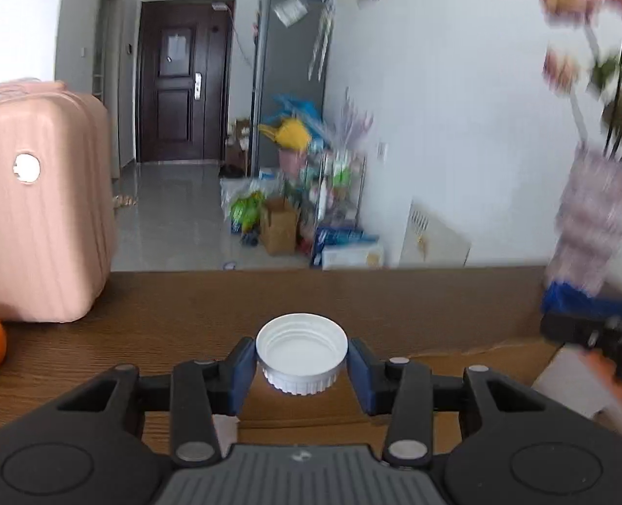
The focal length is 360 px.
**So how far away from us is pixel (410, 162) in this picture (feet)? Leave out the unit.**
4.9

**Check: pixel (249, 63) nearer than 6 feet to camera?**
No

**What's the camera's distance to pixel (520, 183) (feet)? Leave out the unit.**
2.9

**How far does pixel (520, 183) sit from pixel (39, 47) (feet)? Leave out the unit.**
9.0

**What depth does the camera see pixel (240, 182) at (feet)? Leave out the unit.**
8.7

